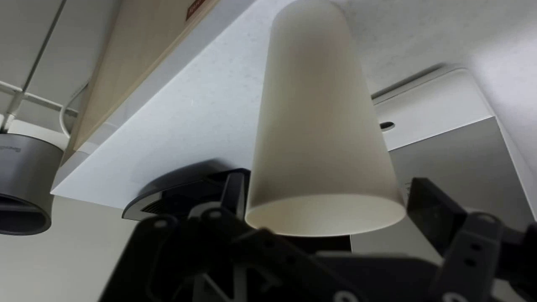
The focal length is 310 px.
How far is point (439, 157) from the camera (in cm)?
33.3
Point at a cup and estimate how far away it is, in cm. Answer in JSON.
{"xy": [319, 117], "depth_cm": 15.6}
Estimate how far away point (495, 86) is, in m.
0.303
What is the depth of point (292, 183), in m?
0.142
